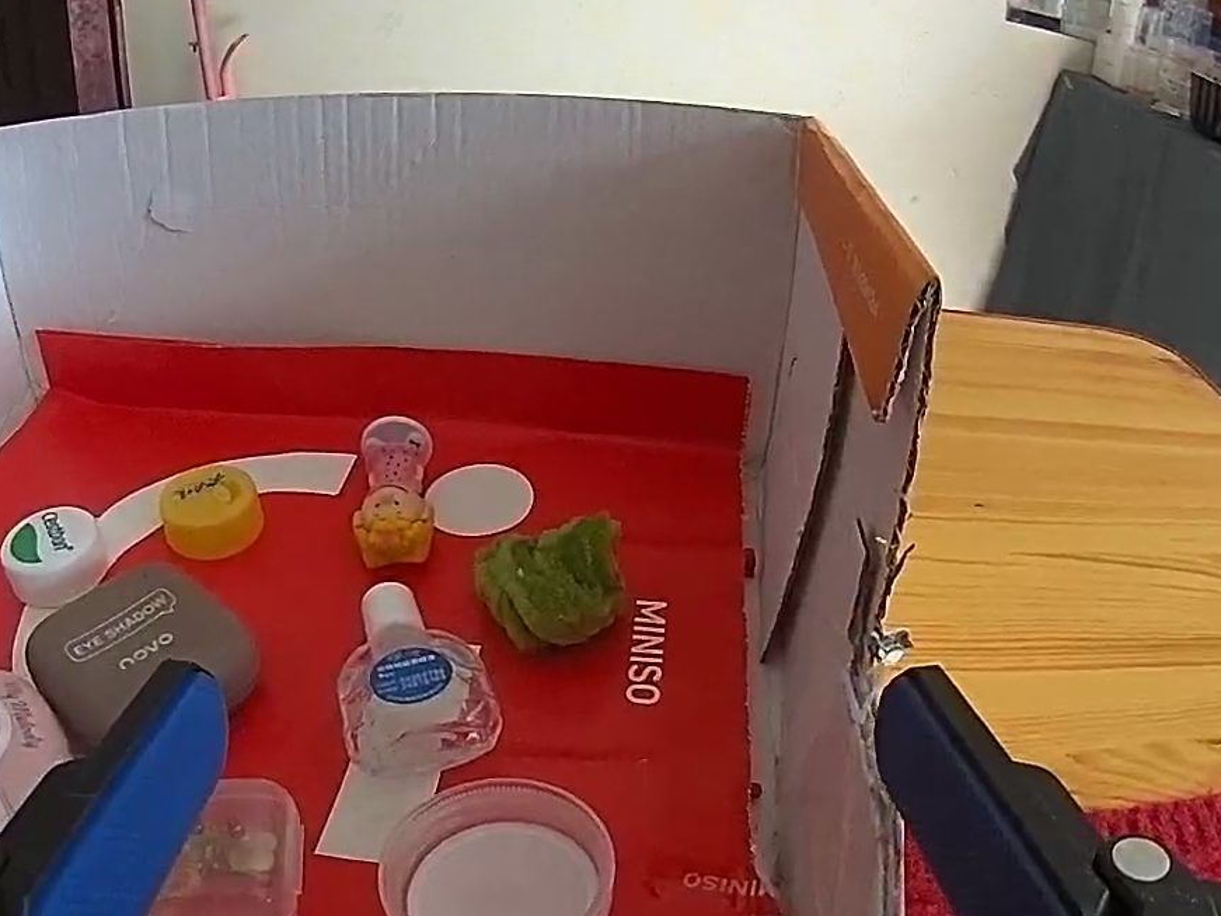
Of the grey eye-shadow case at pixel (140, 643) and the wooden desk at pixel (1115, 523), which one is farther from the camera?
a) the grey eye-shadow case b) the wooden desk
b) the wooden desk
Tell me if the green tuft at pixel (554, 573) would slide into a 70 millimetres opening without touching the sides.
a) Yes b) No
a) Yes
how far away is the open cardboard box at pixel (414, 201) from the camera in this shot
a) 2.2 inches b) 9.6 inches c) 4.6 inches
b) 9.6 inches
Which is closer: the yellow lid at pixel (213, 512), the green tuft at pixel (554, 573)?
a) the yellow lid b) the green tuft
b) the green tuft
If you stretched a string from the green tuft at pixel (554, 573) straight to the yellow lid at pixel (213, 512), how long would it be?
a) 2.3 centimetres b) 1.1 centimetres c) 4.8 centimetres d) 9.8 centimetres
d) 9.8 centimetres
